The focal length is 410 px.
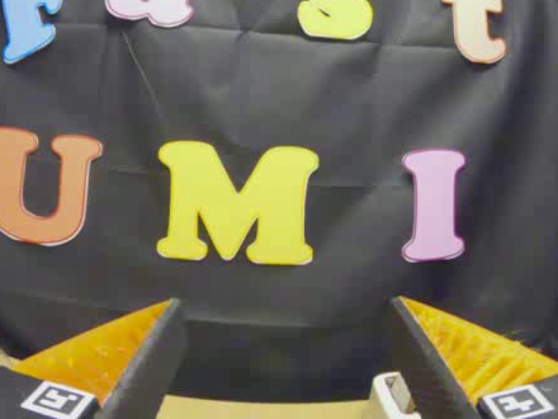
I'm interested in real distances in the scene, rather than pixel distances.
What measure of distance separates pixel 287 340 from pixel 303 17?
85.8 centimetres

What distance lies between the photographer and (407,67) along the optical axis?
34.70 inches

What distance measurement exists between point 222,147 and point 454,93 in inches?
22.88

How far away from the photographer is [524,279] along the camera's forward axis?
3.048ft

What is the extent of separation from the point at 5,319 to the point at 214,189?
682 millimetres

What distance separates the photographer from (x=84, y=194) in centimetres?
83.4

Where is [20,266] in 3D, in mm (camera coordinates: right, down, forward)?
(-605, 191, 824)

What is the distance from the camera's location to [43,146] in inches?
31.92

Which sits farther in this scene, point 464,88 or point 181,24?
point 464,88

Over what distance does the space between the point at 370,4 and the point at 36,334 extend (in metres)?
1.259

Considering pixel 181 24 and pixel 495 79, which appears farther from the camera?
pixel 495 79

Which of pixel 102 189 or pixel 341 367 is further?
pixel 341 367

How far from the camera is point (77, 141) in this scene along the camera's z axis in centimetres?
82.1

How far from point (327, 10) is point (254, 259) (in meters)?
0.676

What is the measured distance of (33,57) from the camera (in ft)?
2.588

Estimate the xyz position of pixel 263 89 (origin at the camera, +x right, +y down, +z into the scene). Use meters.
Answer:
(-0.036, -0.296, 0.854)

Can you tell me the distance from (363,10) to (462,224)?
644mm

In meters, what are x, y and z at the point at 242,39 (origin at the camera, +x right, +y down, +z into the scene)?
(-0.086, -0.429, 0.840)

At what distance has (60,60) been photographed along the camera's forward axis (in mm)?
798

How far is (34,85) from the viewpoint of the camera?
2.609 feet

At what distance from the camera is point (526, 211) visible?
91.7 cm
